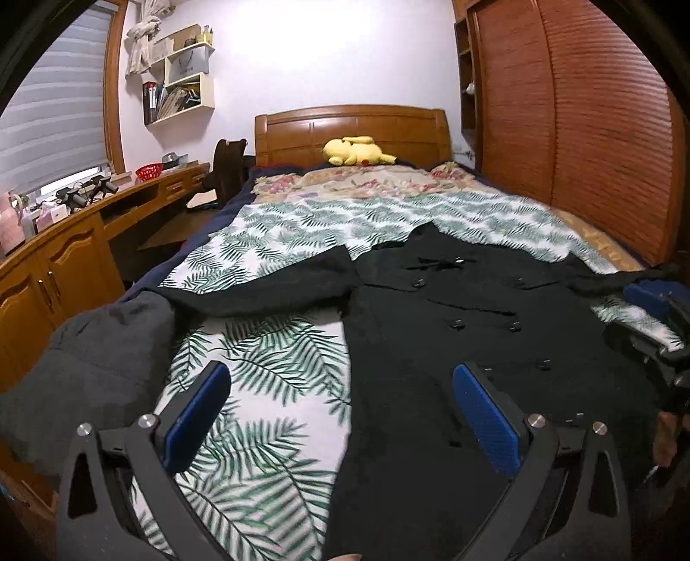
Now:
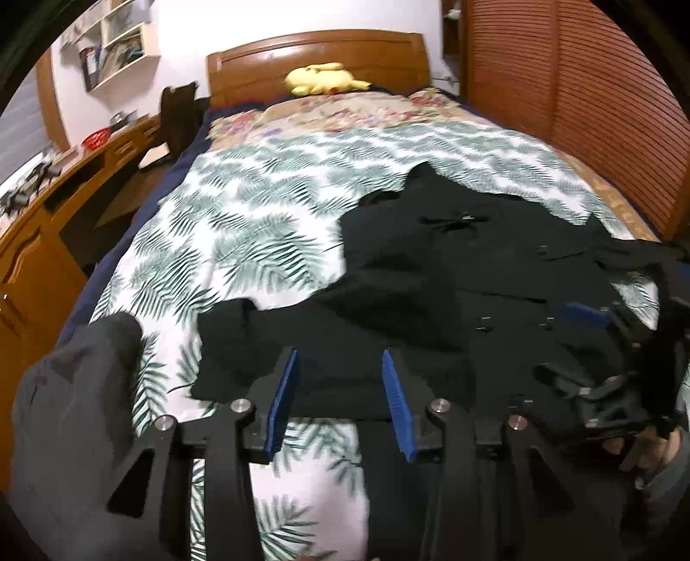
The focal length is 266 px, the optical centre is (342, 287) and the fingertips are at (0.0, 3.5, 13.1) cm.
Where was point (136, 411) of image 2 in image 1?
[176, 359]
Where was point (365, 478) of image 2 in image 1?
[351, 413]
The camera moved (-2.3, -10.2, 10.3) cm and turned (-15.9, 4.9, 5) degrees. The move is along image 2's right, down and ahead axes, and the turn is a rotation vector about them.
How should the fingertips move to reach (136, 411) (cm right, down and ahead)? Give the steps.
Same point in image 1: (176, 359)
Lens distortion: too large to triangulate
Estimated depth ~ 20.5 cm
Right of the camera ~ -23.1 cm
Down from the camera ~ 13.8 cm
From the fingertips = (right, down, depth) - fingertips = (-23.1, 13.8, 20.5) - (0.0, 3.5, 13.1) = (-23.1, 10.3, 7.4) cm
Between the fingers? no
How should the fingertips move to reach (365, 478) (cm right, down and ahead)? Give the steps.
Same point in image 1: (351, 413)
Lens distortion: too large to triangulate
Estimated depth ~ 16.1 cm
Right of the camera ~ 1.7 cm
Down from the camera ~ 14.3 cm
From the fingertips = (right, down, depth) - fingertips = (1.7, 14.3, 16.1) - (0.0, 3.5, 13.1) = (1.7, 10.8, 3.0) cm
Between the fingers? no
